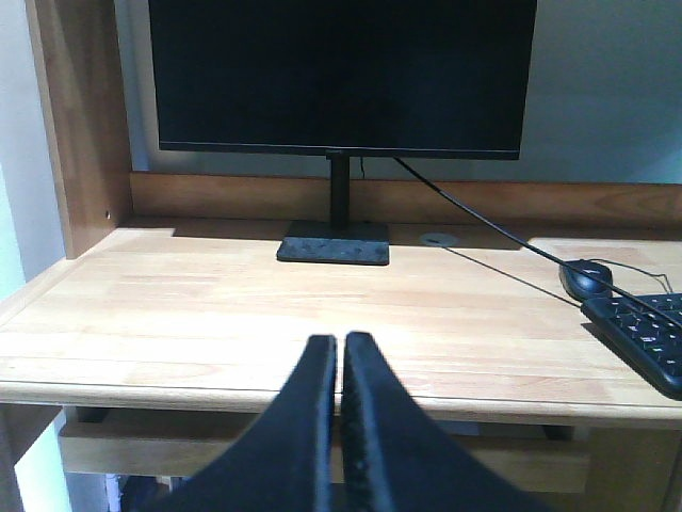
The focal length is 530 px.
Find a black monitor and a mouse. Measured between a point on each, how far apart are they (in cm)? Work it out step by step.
Black monitor: at (341, 76), depth: about 75.3 cm
Mouse: at (584, 281), depth: about 68.8 cm
Offset across the image: about 42.5 cm
Depth offset = 75.3 - 68.8 = 6.5 cm
Distance = sqrt(offset across the image^2 + depth offset^2) = sqrt(42.5^2 + 6.5^2) = 43.0 cm
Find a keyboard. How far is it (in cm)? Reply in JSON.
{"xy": [646, 336], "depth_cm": 54.8}
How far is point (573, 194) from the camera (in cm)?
94.5
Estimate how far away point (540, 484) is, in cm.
52.6
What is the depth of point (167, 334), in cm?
60.3
